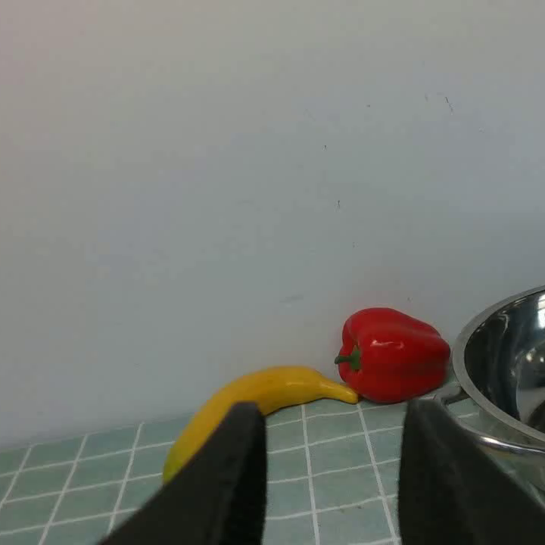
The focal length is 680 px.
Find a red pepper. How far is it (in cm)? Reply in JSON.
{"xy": [394, 353], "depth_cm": 56.8}
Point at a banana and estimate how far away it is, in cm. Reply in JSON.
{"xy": [280, 387], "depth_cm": 61.7}
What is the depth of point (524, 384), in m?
0.552
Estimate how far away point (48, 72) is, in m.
0.524
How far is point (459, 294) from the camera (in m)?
0.633
